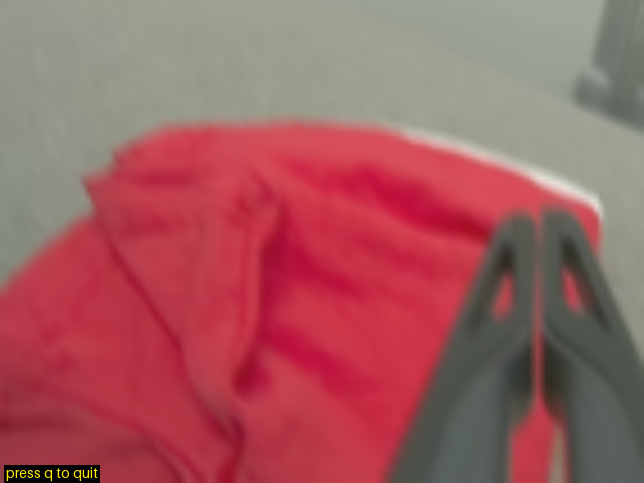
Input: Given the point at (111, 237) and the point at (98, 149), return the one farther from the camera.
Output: The point at (98, 149).
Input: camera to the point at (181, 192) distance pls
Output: 23.1 centimetres.
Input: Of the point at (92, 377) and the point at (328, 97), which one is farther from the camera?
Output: The point at (328, 97).
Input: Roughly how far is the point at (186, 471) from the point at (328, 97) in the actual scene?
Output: 23.8 centimetres.
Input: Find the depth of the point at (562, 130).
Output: 36.0 centimetres.
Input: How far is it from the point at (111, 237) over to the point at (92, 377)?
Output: 4.5 centimetres.
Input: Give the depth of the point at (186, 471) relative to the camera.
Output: 18.1 centimetres.
